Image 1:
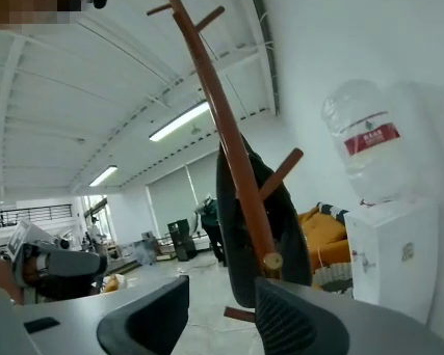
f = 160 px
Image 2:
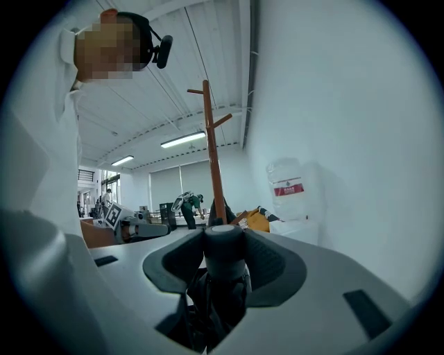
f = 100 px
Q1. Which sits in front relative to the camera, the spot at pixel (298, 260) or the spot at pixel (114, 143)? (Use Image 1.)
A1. The spot at pixel (298, 260)

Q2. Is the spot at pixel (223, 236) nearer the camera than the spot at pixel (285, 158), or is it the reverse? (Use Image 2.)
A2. The spot at pixel (223, 236)

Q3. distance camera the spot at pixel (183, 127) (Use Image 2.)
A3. 222.1 centimeters

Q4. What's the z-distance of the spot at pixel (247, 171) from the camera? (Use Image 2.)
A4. 373.1 centimeters

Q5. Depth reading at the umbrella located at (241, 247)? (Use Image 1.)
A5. 23.5 centimeters

